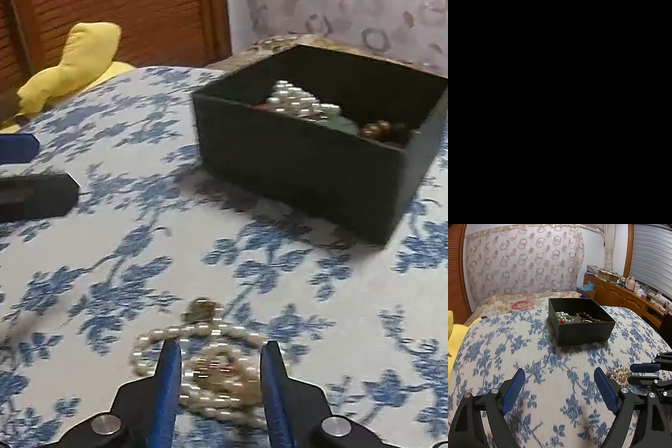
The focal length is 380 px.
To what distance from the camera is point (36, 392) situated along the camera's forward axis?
0.464 feet

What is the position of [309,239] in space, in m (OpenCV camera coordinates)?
(0.044, 0.008, 0.194)

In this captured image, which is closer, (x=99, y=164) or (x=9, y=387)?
(x=9, y=387)

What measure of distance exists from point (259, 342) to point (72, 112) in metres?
0.34

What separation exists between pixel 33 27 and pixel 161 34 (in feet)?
1.54

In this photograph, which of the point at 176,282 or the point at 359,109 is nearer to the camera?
the point at 176,282

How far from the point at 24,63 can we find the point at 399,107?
34.56 inches

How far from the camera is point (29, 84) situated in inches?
22.13

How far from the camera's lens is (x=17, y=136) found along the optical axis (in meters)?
0.20

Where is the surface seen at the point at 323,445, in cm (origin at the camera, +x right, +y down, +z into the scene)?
(2.2, 4.7, 7.0)

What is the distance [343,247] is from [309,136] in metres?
0.06

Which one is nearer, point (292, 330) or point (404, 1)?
point (292, 330)

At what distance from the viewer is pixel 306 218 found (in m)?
0.21

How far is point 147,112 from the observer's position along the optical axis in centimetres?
34.3

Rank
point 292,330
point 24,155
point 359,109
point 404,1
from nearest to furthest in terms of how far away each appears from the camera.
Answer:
1. point 292,330
2. point 24,155
3. point 359,109
4. point 404,1

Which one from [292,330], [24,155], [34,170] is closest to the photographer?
[292,330]

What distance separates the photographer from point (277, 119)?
0.598 feet

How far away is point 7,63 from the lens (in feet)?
2.49

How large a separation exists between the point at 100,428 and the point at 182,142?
9.54 inches

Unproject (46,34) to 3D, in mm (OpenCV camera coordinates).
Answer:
(-430, -475, 782)

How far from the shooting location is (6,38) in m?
0.73

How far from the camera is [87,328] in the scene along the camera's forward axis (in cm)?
16.7

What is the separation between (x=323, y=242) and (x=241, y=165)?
0.07m
